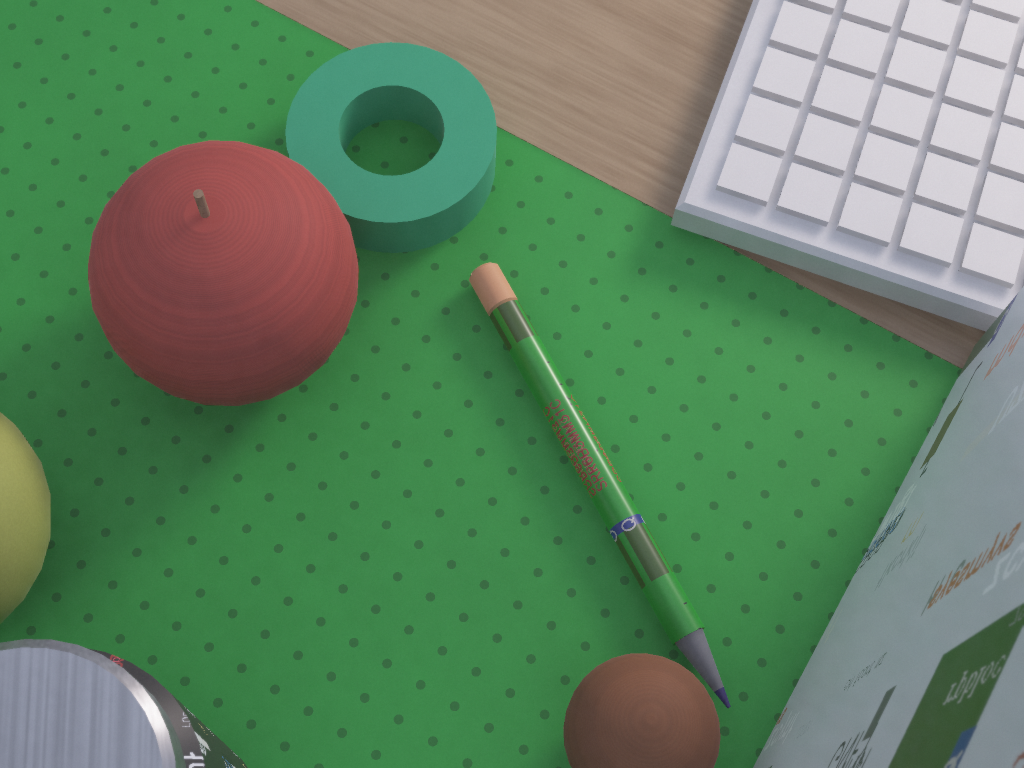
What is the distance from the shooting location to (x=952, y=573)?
250 millimetres

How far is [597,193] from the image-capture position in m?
0.441

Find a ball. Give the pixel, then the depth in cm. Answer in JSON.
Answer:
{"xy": [641, 717], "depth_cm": 34.0}

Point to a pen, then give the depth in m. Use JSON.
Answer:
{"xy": [597, 473], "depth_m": 0.395}

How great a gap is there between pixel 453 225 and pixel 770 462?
0.119 meters

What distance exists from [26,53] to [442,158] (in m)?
0.145

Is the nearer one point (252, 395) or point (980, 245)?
point (252, 395)

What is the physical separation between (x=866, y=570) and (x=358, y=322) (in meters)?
0.163

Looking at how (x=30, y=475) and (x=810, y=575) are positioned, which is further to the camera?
(x=810, y=575)

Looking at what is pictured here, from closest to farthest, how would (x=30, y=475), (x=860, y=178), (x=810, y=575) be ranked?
(x=30, y=475)
(x=810, y=575)
(x=860, y=178)

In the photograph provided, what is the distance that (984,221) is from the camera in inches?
16.72

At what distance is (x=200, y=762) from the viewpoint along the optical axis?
0.271 metres

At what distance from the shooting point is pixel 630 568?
1.281 ft

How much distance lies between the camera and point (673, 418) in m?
0.413

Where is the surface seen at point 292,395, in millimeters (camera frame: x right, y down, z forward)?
(-64, 3, 412)

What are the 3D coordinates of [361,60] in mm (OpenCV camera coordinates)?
(-47, -100, 434)

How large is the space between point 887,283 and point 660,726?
0.158 m

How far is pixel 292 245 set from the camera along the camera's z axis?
362 mm

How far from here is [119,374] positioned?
0.413 metres
